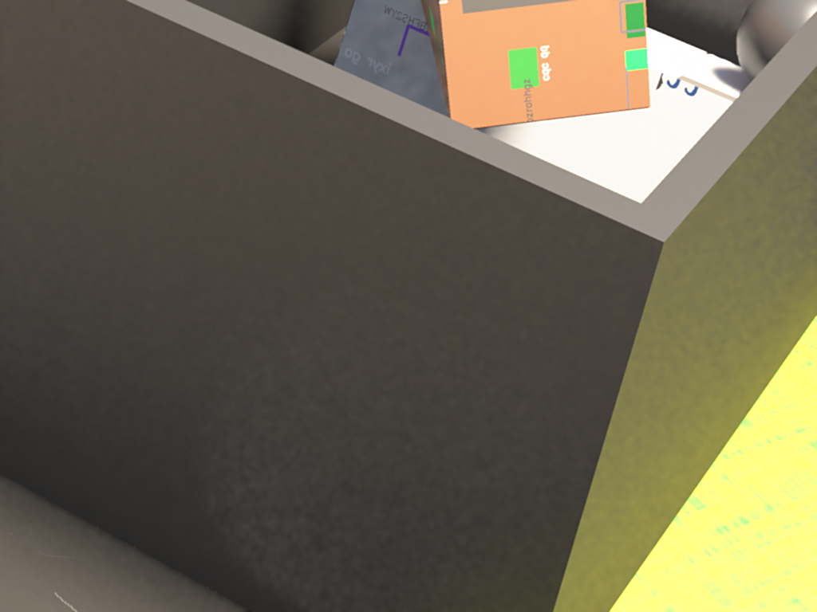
distance from camera to the spot at pixel x=602, y=409 = 23 inches.
d(the spot at pixel x=163, y=578, the spot at pixel x=566, y=293) = 9 inches.
which nearer the spot at pixel x=566, y=293 vs the spot at pixel x=112, y=469 = The spot at pixel x=566, y=293.
camera depth of the spot at pixel x=753, y=73 = 34 inches.
distance from camera to the spot at pixel x=660, y=451 = 27 inches.
the spot at pixel x=163, y=578 distance from viewpoint = 29 inches.
point-to-point distance the spot at pixel x=602, y=409–the spot at pixel x=660, y=451 = 4 inches.
